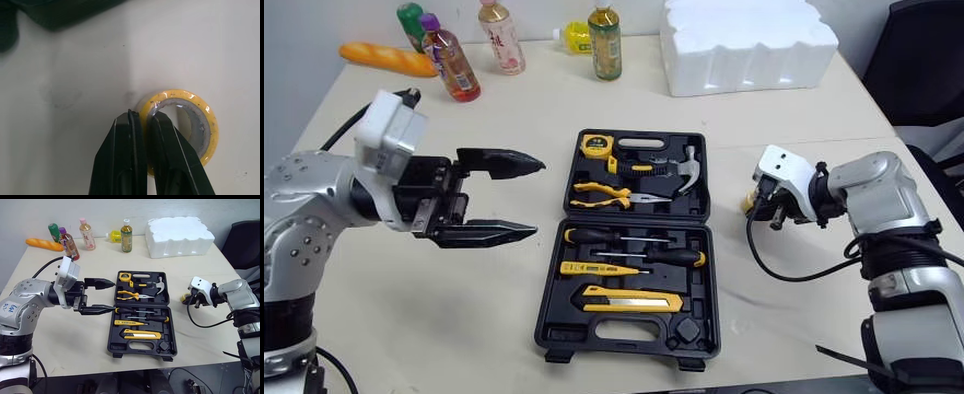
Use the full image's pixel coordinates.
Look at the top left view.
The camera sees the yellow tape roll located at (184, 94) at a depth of 88 mm.
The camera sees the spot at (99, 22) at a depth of 105 mm.
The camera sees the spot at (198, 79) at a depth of 108 mm.
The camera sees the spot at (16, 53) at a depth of 99 mm.
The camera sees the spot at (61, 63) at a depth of 101 mm.
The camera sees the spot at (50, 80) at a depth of 100 mm.
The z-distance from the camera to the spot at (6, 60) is 98 mm.
